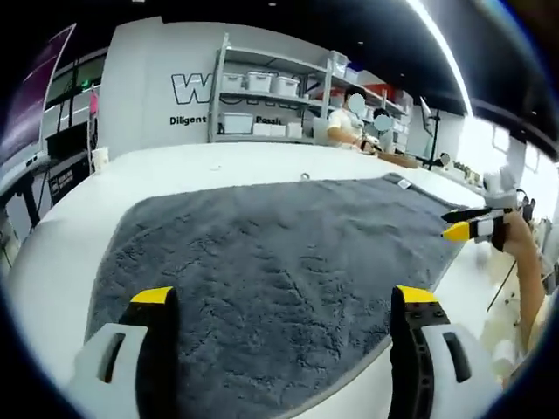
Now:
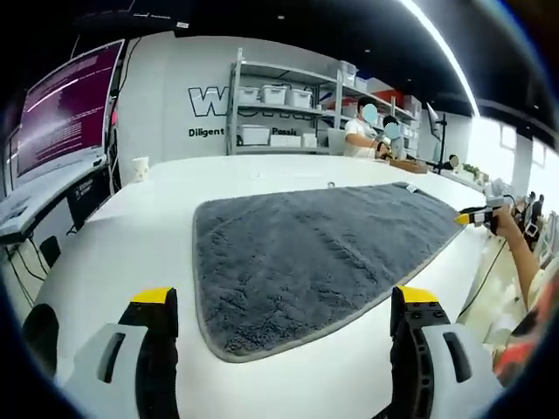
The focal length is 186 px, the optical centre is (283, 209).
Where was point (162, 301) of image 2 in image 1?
on the gripper
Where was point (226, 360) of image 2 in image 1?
out of view
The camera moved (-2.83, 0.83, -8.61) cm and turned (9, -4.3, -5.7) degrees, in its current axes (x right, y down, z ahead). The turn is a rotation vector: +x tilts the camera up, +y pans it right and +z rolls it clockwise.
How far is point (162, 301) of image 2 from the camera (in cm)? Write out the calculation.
In image 1: it moves with the camera, so can't triangulate
Depth ≈ 7.8 cm
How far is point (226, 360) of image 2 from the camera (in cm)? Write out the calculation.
In image 1: out of view, so can't triangulate
Depth ≈ 9.8 cm
